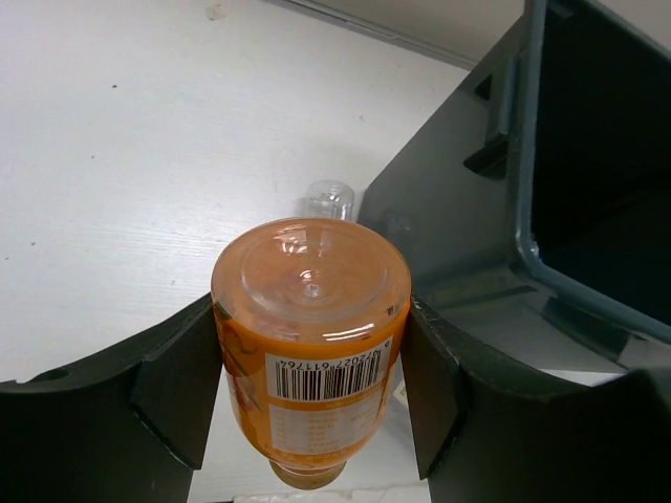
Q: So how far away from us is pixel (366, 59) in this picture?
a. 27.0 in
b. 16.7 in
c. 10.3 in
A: a. 27.0 in
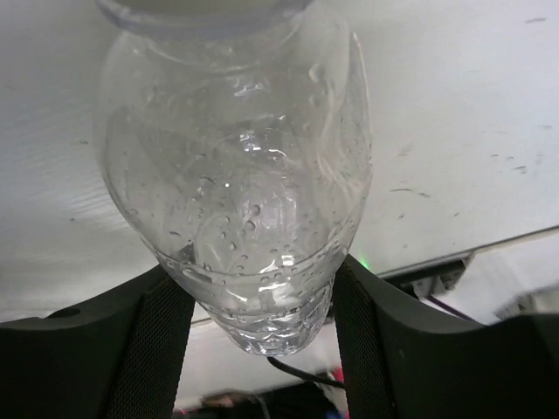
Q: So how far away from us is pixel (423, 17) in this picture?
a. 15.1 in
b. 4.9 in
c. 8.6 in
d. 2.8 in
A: b. 4.9 in
